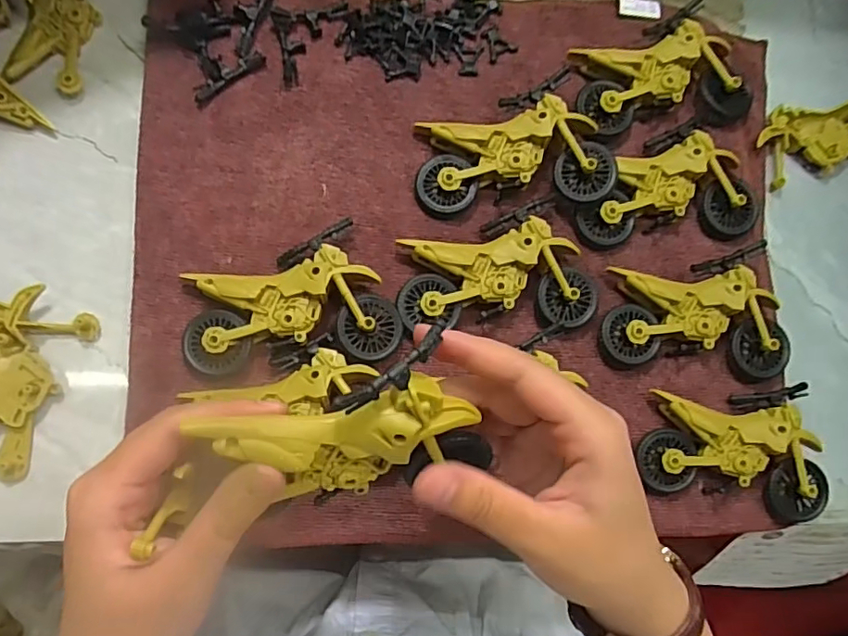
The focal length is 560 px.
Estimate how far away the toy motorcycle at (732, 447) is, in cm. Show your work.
Edges: (636, 449), (823, 449)
Actual span ~ 11.1 cm
Span in the image = 823 - 636 = 187 px
Depth = focal length * actual span / span in the image = 560 * 11.1 / 187 = 33.2 cm
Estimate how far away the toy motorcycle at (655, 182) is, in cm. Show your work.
Edges: (575, 213), (755, 202)
Actual span ~ 11.3 cm
Span in the image = sqrt((755 - 575)**2 + (213 - 202)**2) = 180 px
Depth = focal length * actual span / span in the image = 560 * 11.3 / 180 = 35.2 cm
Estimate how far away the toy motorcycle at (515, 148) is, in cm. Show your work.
Edges: (415, 186), (615, 160)
Actual span ~ 12.0 cm
Span in the image = sqrt((615 - 415)**2 + (186 - 160)**2) = 202 px
Depth = focal length * actual span / span in the image = 560 * 12.0 / 202 = 33.3 cm
